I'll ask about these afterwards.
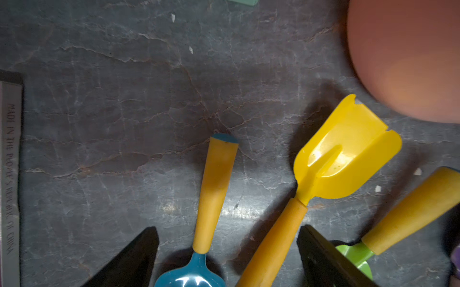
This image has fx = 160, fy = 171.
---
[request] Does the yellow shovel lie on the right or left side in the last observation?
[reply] right
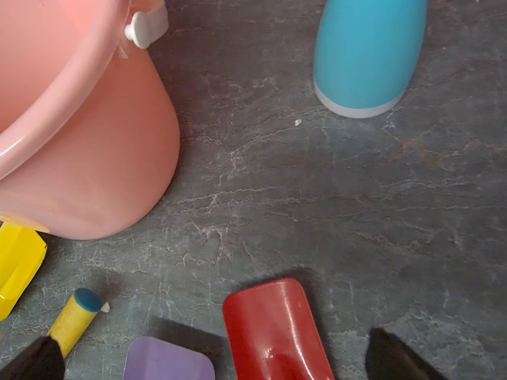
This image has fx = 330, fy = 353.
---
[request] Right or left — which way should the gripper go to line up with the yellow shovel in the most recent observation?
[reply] left
